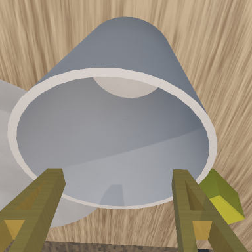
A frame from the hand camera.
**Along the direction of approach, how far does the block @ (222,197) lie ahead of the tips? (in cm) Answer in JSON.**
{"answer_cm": 7.9}

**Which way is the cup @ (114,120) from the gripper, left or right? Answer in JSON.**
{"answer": "left"}

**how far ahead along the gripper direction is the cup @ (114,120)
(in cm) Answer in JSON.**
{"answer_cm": 6.8}

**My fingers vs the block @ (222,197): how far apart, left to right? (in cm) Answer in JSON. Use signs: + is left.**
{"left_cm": -7.3}

